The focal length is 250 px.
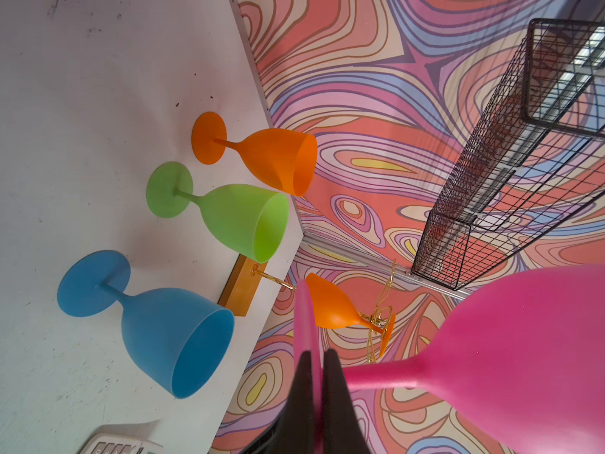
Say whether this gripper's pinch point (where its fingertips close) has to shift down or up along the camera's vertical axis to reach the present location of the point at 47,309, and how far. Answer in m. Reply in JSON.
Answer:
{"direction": "down", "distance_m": 0.029}

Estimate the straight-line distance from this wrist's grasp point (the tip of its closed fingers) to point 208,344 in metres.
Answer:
0.24

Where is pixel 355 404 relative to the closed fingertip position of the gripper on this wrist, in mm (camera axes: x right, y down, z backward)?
(159, 453, -678)

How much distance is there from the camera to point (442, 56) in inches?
13.96

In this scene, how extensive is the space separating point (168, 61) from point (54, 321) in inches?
11.84

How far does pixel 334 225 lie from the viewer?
0.90 m

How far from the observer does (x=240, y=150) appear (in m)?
0.37

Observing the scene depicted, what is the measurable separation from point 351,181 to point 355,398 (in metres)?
0.62

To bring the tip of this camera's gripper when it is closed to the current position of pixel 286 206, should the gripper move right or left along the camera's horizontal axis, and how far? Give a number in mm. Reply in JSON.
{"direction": "left", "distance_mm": 23}

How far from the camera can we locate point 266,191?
0.977 ft

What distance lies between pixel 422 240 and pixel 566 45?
0.34 m

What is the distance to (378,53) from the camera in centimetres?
38.5

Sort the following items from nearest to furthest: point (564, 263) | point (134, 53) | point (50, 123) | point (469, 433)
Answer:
point (50, 123) < point (134, 53) < point (564, 263) < point (469, 433)

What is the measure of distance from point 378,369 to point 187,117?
1.223 ft

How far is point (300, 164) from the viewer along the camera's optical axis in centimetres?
39.4

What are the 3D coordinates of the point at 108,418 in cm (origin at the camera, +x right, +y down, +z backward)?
(-28.0, 25.9, -38.2)

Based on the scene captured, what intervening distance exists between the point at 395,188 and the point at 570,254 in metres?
0.42

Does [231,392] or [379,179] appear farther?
[231,392]

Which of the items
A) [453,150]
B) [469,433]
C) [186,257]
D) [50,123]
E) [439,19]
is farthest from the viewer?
[469,433]

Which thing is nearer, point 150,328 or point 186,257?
point 150,328

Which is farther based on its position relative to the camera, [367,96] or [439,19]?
[367,96]

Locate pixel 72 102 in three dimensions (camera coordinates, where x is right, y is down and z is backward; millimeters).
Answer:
(-212, -107, -240)

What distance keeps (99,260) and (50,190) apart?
0.09 m

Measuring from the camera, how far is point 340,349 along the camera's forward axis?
0.85 metres

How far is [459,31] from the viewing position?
0.32m

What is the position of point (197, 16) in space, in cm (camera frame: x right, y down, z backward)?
(-13.5, -25.3, -32.7)

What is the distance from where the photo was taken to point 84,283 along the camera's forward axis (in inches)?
11.59
